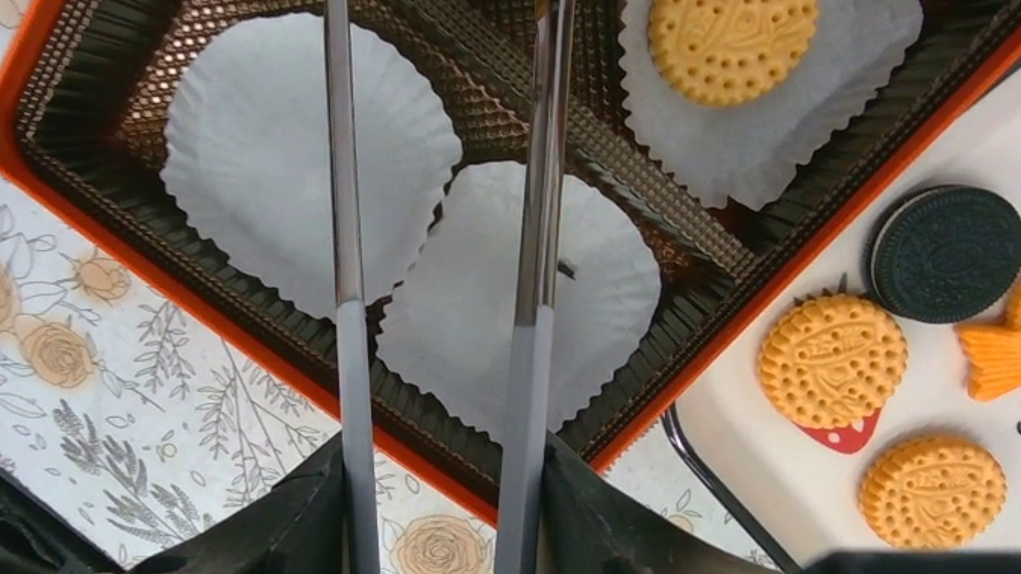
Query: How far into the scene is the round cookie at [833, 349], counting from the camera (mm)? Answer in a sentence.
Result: Seen from the camera, the round cookie at [833, 349] lies at a depth of 227 mm.
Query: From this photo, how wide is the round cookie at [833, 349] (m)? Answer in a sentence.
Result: The real width of the round cookie at [833, 349] is roughly 0.047 m.
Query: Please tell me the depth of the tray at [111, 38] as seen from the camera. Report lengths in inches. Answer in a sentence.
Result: The range from the camera to the tray at [111, 38] is 7.4 in.
